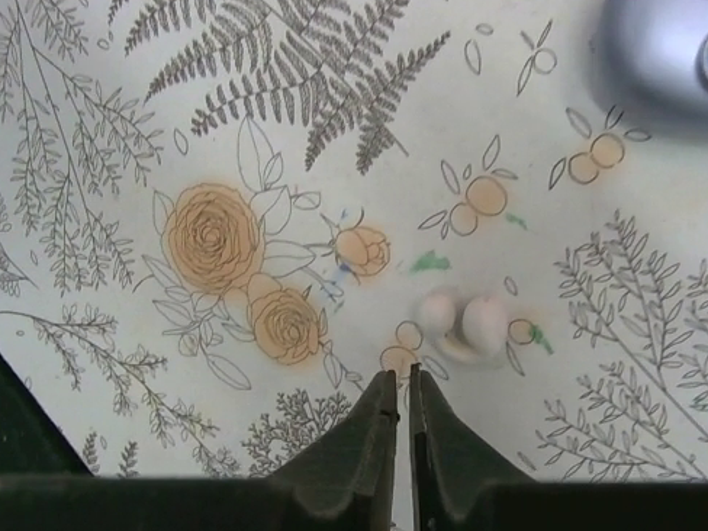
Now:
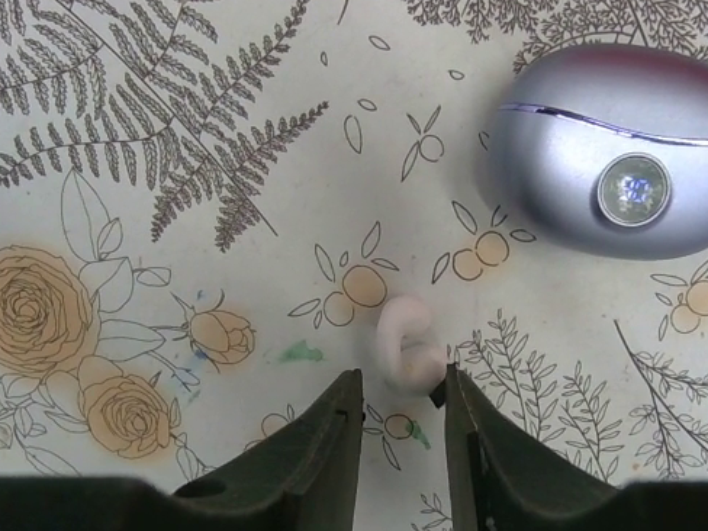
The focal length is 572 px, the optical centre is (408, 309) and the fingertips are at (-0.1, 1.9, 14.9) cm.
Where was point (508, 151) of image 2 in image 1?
[613, 38]
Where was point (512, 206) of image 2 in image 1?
[623, 99]
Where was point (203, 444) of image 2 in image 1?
[346, 351]
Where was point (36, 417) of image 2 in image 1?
[216, 328]
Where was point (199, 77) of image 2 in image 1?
[343, 26]
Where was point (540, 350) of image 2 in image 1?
[661, 249]
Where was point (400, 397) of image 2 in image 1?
[520, 303]
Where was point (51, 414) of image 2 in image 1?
[227, 325]
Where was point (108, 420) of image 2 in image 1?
[269, 329]
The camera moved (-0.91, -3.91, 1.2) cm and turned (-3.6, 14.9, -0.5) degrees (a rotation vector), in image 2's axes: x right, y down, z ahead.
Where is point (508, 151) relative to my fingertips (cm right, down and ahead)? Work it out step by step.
Same point in image 1: (613, 38)
Lens distortion: small
With the camera's turn undone = (613, 38) rotated by (3.6, -14.9, 0.5) degrees = (462, 11)
Disparity in y = 11 - 151 = -140 px
Pixels from centre = 11 - 309 = -298 px
Depth = (focal length * move down - pixels from centre * move ahead) / disparity = (572 * (-3.91) - (-298) * 1.2) / (-140) = (-2236.52 - (-357.6)) / (-140) = -1878.92 / (-140) = 13.4 cm
Right of the camera = (x - centre x) * depth / focal length = (508 - 408) * 13.4 / 572 = 2.3 cm
Down from the camera = (y - centre y) * depth / focal length = (151 - 309) * 13.4 / 572 = -3.7 cm
Offset = (right, down, depth) - fingertips = (2.3, -3.7, 13.4) - (-0.1, 1.9, 14.9) = (2.4, -5.6, -1.5) cm
Would the fingertips close on that exact spot? no
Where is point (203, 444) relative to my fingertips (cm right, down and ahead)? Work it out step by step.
Same point in image 1: (346, 351)
Lens distortion: small
With the camera's turn undone = (346, 351) rotated by (3.6, -14.9, 0.5) degrees = (188, 315)
Disparity in y = 315 - 444 = -129 px
Pixels from centre = 315 - 309 = 6 px
Depth = (focal length * move down - pixels from centre * move ahead) / disparity = (572 * (-3.91) - 6 * 1.2) / (-129) = (-2236.52 - 7.2) / (-129) = -2243.72 / (-129) = 17.4 cm
Right of the camera = (x - centre x) * depth / focal length = (203 - 408) * 17.4 / 572 = -6.2 cm
Down from the camera = (y - centre y) * depth / focal length = (444 - 309) * 17.4 / 572 = 4.1 cm
Offset = (right, down, depth) - fingertips = (-6.2, 4.1, 17.4) - (-0.1, 1.9, 14.9) = (-6.1, 2.2, 2.5) cm
Would the fingertips close on that exact spot? no
